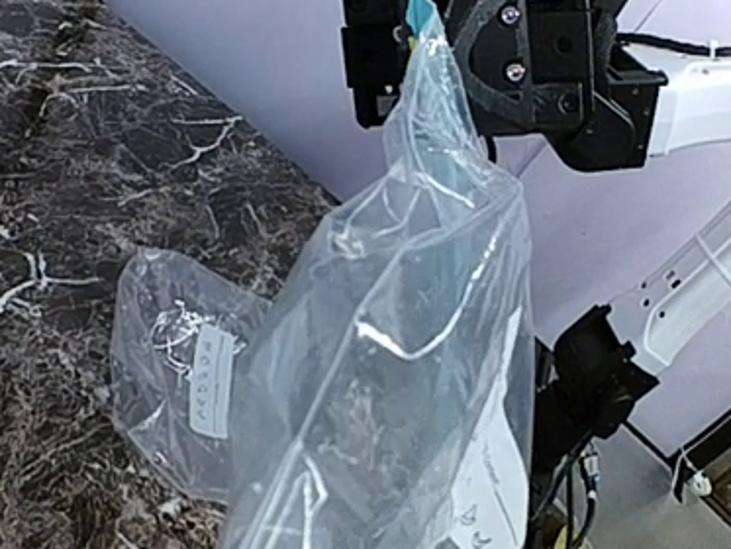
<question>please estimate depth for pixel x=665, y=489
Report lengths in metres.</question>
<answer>0.741 metres from the camera.</answer>
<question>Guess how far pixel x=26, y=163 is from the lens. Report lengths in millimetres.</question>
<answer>Maybe 469 millimetres.</answer>
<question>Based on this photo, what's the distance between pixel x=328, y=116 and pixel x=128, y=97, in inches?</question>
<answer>That's roughly 9.9 inches.</answer>
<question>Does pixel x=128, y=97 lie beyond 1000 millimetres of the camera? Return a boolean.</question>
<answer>false</answer>
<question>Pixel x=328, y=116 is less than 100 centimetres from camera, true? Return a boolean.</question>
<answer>true</answer>
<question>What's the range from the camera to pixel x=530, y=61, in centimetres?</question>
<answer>That's 24.1 centimetres.</answer>
